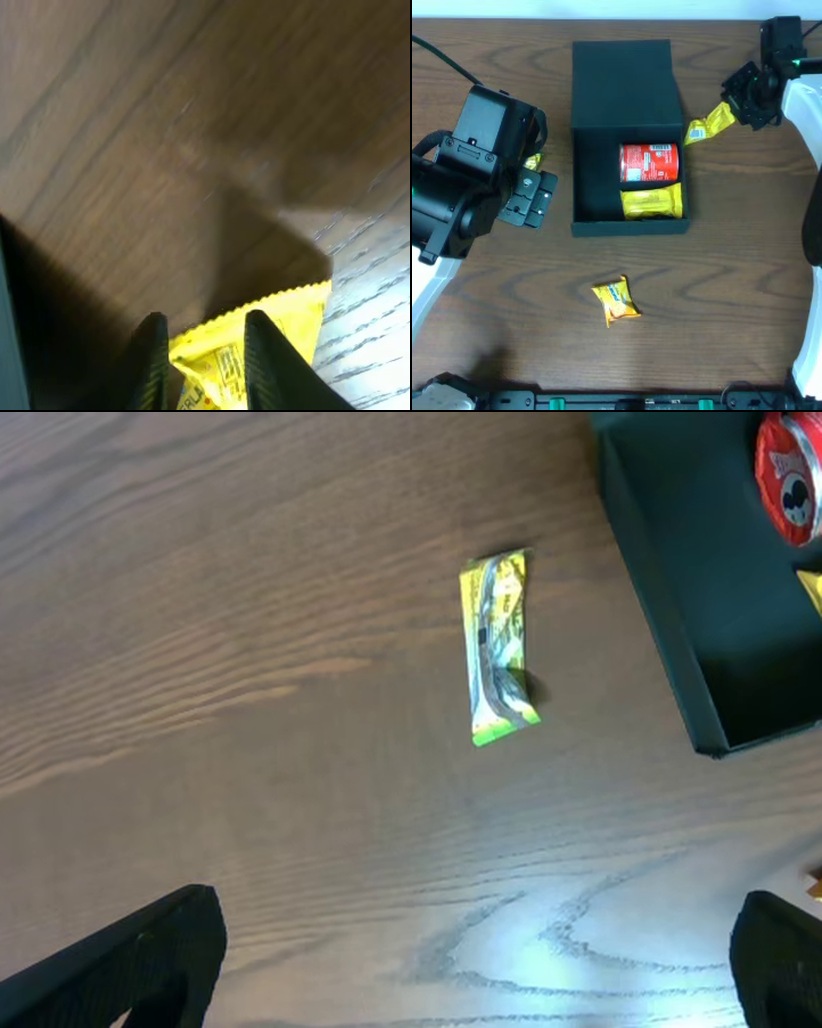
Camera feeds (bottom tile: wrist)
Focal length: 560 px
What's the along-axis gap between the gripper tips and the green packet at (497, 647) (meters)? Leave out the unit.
0.264

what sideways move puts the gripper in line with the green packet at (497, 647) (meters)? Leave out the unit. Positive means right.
0.015

